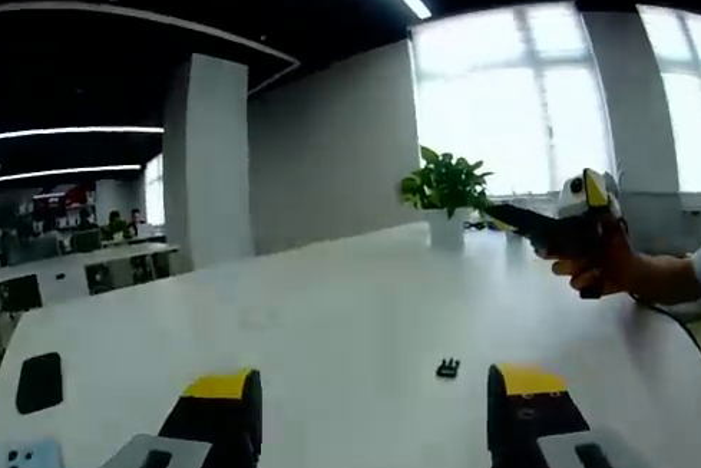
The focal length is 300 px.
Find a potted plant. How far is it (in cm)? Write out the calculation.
Pixel: (446, 188)
Edge pixels: (407, 176), (470, 211)
Span in the image = √((470 - 407)² + (211 - 176)²) = 72 px
True span ≈ 28.3 cm
Distance = focal length × true span / span in the image = 300 × 28.3 / 72 = 117.9 cm
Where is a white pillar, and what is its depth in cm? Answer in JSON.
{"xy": [207, 203], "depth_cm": 274.3}
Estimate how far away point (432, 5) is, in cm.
228.0
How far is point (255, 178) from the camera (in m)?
3.774
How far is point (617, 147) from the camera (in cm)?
168.8
